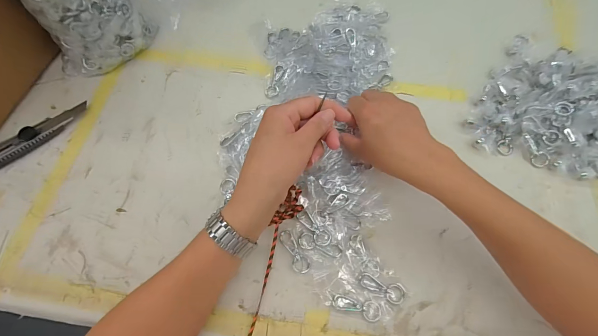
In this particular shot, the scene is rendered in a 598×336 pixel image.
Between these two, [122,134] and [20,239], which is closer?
[20,239]

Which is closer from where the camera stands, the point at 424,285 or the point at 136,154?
the point at 424,285

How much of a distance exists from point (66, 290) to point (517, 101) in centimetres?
67.0

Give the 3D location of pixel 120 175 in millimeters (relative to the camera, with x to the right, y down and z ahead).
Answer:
(-253, 10, 427)

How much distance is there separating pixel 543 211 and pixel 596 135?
13.8cm

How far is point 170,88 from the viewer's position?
49.6cm

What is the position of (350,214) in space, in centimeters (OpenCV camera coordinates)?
(6.9, 6.3, 40.1)

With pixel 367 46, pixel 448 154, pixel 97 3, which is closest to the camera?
pixel 448 154

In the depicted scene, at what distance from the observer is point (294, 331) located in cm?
34.6

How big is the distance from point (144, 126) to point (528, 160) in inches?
22.74

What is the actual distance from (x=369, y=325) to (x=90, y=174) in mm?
422

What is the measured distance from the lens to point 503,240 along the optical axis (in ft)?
0.983

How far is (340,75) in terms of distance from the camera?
0.485 m

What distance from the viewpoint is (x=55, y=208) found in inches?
15.94

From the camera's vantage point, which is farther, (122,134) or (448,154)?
(122,134)

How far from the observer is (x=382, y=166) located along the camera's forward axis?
0.361 metres

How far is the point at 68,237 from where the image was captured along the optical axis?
389mm

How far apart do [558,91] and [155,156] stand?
1.979ft

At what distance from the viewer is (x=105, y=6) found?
0.427 m

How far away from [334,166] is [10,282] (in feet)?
1.385

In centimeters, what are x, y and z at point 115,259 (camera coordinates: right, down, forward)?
(-23.0, 11.5, 37.7)

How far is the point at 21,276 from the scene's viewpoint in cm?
36.4

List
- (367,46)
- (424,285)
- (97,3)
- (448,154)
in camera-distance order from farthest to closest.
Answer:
(367,46) > (97,3) > (424,285) > (448,154)
